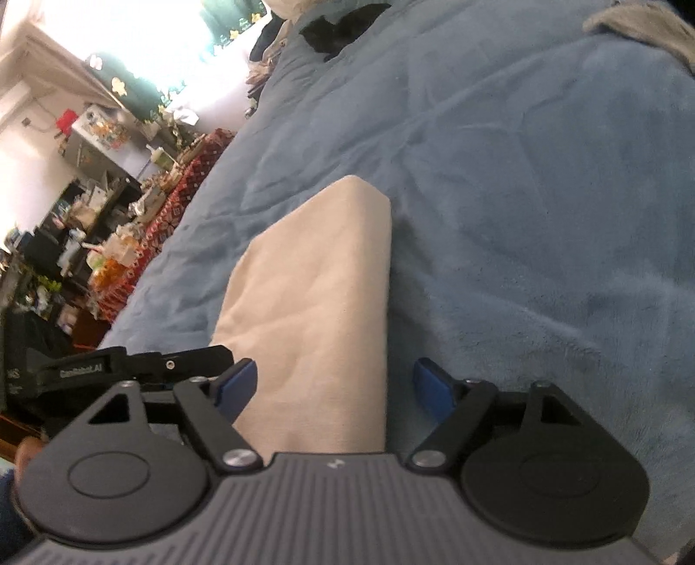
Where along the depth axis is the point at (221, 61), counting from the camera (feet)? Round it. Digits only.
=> 6
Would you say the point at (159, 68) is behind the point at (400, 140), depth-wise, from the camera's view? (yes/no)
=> yes
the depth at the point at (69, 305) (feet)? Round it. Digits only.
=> 7
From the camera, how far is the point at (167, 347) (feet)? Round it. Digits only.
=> 1
